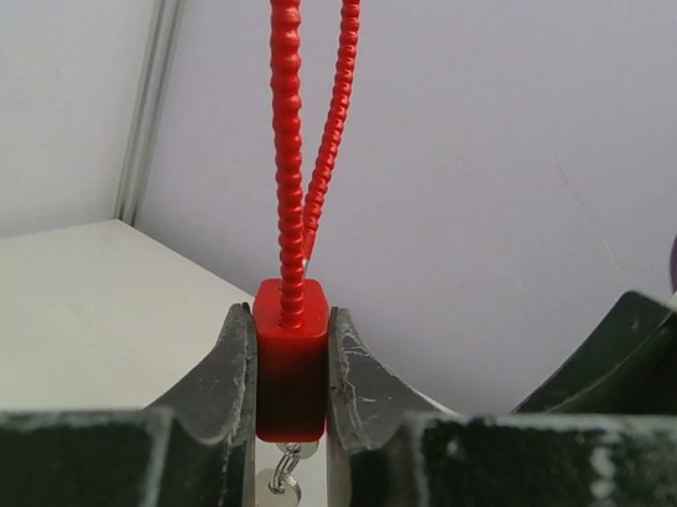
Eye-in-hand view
Prompt: From this vantage point, how far off is the lock at (x=290, y=360)? Tell me briefly.
Response: The depth of the lock at (x=290, y=360) is 12 cm.

